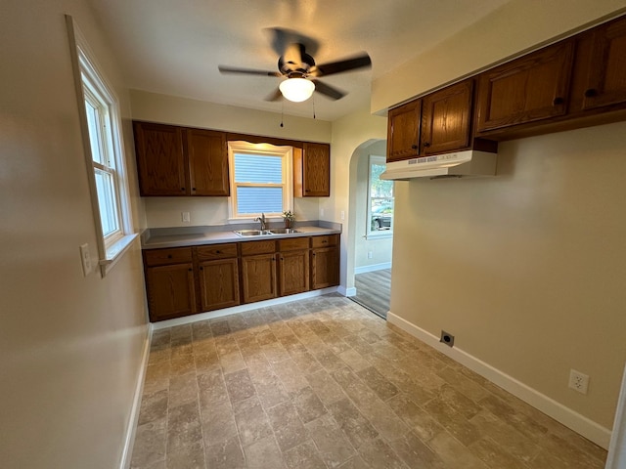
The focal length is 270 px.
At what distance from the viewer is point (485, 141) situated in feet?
6.15

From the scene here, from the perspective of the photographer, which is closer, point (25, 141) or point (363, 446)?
point (25, 141)

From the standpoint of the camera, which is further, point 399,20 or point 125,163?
point 125,163

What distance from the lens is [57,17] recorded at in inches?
41.1

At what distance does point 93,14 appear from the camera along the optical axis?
5.21 ft

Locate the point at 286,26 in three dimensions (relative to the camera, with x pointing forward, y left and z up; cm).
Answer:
(178, 18, 138)

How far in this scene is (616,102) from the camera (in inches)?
48.8

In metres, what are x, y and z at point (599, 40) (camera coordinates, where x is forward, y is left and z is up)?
(1.29, -1.38, 0.94)

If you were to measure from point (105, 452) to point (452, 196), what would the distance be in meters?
2.67

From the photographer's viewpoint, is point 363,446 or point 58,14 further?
point 363,446

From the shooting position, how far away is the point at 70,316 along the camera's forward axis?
0.90 m

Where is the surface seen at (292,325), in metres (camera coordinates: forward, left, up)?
(2.96, 0.22, -1.01)

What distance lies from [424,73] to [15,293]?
256 centimetres

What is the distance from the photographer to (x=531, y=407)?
182 centimetres

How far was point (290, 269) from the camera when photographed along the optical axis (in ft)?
11.5

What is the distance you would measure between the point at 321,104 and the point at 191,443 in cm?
330

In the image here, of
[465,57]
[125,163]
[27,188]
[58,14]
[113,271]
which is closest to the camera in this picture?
[27,188]

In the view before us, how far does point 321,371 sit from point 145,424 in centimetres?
124

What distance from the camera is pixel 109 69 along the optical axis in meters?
1.91

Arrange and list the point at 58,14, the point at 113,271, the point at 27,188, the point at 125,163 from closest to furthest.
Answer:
the point at 27,188 → the point at 58,14 → the point at 113,271 → the point at 125,163

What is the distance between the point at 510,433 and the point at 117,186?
315 centimetres

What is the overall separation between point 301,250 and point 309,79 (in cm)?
203

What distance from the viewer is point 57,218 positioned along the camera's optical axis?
89 cm
